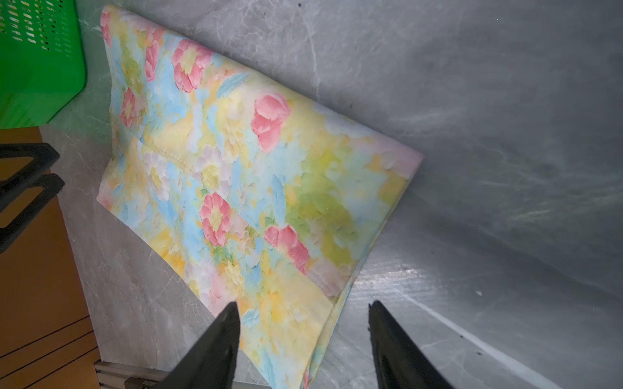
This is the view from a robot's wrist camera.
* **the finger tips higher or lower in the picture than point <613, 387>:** higher
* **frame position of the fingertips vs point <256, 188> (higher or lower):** lower
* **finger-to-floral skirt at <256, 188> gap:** 8.5 centimetres
